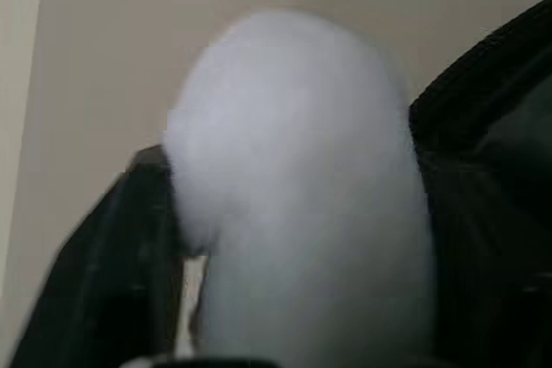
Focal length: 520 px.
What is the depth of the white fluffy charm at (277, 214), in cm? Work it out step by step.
Physical size ≈ 3.5 cm
Opposite edges: (182, 230), (423, 191)
Size in pixels = √((423 − 182)² + (230 − 191)²) = 244 px
Depth = focal length × physical size / size in pixels = 520 × 3.5 / 244 = 7.5 cm
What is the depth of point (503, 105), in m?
0.093
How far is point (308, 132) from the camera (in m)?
0.071
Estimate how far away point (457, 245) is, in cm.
6.4
